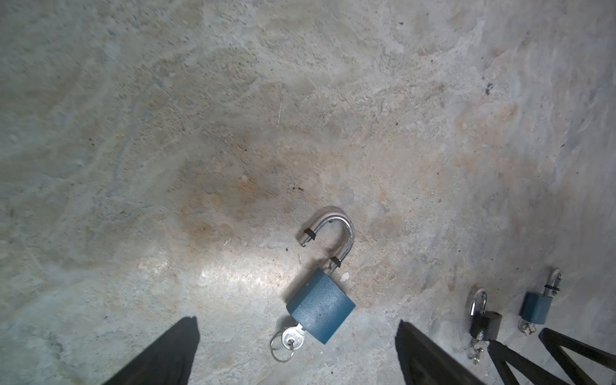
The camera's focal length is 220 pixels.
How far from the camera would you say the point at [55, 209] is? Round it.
around 12 cm
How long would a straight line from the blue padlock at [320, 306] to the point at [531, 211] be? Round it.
around 29 cm
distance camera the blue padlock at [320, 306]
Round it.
around 16 cm
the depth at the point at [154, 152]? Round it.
around 13 cm
